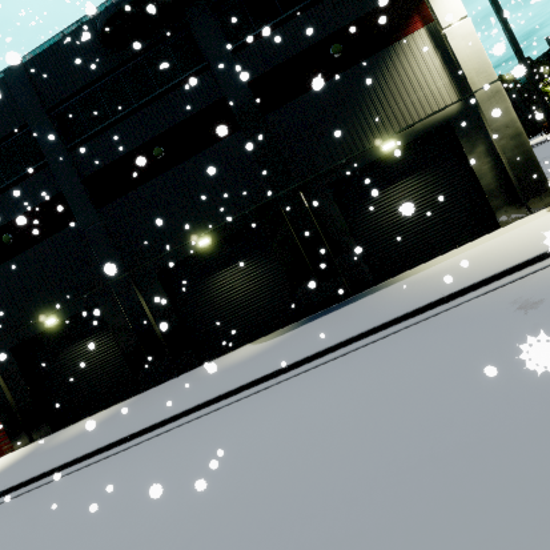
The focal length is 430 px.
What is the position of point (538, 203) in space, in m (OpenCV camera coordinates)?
(9.47, -2.62, 15.89)

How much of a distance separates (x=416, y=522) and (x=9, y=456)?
2018 centimetres

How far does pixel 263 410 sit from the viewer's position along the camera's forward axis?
406 inches

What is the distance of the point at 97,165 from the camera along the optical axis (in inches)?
691

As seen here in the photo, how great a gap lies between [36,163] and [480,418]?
19045mm

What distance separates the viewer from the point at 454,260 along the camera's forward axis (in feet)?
48.4

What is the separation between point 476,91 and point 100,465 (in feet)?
57.6

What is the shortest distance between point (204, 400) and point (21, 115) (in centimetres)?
1469

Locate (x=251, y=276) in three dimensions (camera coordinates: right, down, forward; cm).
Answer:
(-106, 4, 1782)

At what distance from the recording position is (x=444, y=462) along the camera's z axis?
5.58 m

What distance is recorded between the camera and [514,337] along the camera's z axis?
8.00 m

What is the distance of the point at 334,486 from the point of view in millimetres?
6132

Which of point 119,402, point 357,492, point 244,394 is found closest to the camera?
point 357,492

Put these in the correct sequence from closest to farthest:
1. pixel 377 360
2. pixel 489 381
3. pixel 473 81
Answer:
pixel 489 381 → pixel 377 360 → pixel 473 81

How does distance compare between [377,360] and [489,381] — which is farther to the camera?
[377,360]

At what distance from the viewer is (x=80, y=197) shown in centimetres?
1758

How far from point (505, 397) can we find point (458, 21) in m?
14.5

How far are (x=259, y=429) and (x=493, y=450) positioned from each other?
5.13 metres

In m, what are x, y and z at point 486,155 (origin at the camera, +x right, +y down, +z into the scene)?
(7.75, -4.44, 16.05)

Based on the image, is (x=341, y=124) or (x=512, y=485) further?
(x=341, y=124)

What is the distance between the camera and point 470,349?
8.35 metres

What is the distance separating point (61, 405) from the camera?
19.5 metres

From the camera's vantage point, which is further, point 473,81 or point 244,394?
point 473,81
